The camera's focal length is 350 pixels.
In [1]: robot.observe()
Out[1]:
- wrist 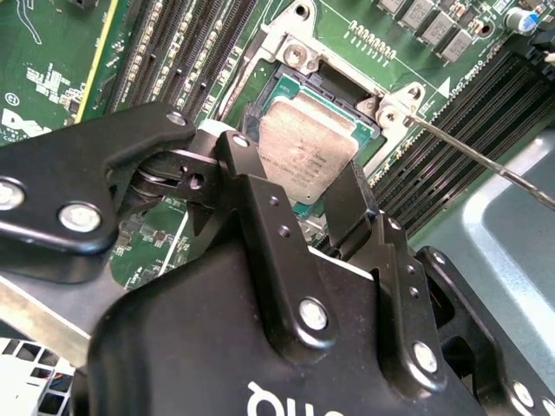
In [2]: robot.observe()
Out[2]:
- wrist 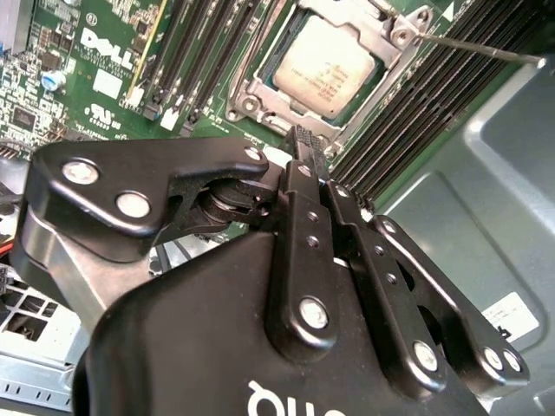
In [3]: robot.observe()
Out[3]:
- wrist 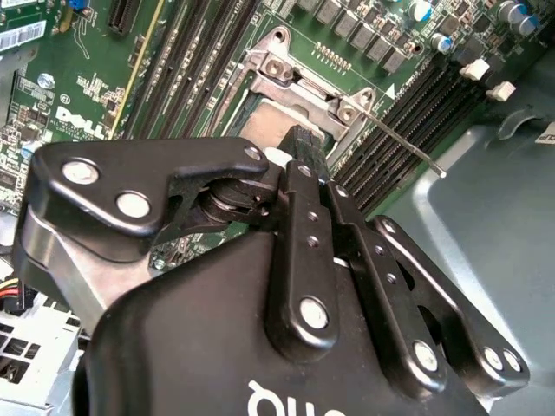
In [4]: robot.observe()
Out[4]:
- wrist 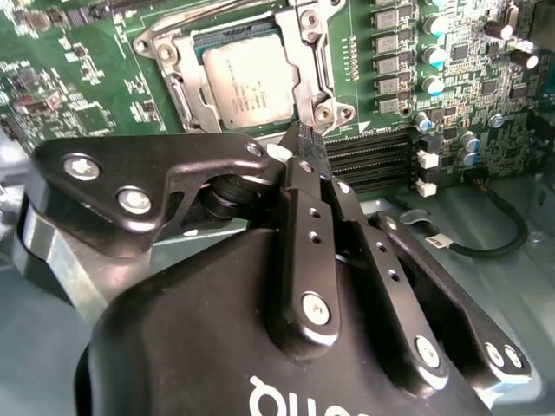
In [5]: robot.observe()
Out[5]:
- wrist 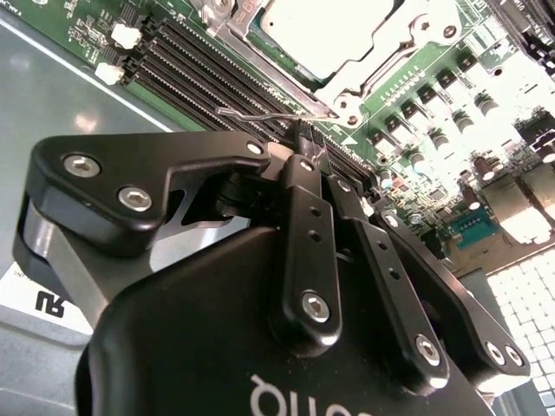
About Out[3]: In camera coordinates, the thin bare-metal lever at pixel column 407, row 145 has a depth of 20.1 cm.
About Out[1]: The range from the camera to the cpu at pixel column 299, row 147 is 14.7 cm.
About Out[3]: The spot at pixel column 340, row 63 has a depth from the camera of 17.8 cm.
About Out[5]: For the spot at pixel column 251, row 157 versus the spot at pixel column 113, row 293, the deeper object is the spot at pixel column 251, row 157.
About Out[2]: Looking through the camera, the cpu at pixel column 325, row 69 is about 17.8 cm away.
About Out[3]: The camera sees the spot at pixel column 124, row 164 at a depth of 8.0 cm.
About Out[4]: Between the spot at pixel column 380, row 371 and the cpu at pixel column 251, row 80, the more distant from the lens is the cpu at pixel column 251, row 80.
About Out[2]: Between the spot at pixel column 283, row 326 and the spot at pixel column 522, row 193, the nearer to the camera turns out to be the spot at pixel column 283, row 326.
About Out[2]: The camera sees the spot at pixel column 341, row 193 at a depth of 13.3 cm.
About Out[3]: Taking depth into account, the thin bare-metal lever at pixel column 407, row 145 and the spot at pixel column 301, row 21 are 9.2 cm apart.
